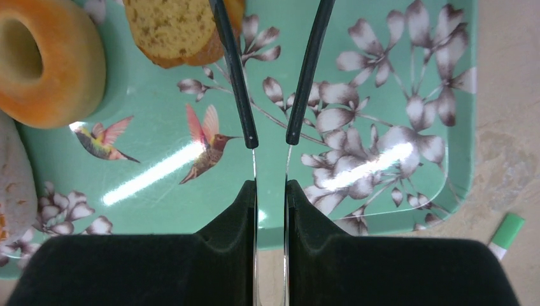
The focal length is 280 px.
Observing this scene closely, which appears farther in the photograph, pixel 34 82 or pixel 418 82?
pixel 418 82

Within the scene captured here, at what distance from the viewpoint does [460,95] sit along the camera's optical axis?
0.209m

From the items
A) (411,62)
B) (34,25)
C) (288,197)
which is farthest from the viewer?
(411,62)

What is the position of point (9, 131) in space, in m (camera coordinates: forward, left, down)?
(0.207, 0.203, -0.020)

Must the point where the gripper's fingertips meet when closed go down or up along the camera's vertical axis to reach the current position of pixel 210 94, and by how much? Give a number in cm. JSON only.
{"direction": "up", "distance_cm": 6.5}

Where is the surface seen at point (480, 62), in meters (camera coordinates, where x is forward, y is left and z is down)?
(0.215, -0.163, -0.074)

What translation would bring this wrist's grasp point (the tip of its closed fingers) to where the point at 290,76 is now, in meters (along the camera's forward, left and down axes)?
(0.064, -0.014, -0.078)

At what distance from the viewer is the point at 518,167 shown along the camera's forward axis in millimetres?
232

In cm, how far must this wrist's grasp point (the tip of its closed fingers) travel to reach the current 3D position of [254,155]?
8.2

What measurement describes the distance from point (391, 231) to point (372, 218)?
0.018 m

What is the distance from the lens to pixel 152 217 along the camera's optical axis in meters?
0.244

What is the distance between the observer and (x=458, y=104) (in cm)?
21.3

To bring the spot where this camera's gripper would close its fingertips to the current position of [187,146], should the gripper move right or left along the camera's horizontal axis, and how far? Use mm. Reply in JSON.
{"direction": "left", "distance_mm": 71}

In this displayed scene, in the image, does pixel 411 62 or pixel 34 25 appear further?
pixel 411 62

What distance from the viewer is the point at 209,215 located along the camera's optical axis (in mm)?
243

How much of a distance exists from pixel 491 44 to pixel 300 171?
180mm

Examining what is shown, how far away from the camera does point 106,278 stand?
0.031 m

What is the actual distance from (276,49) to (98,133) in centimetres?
16.1

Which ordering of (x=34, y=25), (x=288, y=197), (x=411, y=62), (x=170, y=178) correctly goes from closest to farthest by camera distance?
1. (x=288, y=197)
2. (x=34, y=25)
3. (x=411, y=62)
4. (x=170, y=178)

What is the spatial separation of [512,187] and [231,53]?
0.261m

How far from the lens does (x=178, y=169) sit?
0.763 ft

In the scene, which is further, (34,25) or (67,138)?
(67,138)

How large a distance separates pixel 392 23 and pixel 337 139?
0.096 m

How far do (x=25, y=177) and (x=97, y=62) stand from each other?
11.2cm

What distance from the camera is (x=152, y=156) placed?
23.0 cm

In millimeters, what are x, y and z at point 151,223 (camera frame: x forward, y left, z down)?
(245, 111, 60)

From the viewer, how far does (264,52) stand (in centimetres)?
20.9
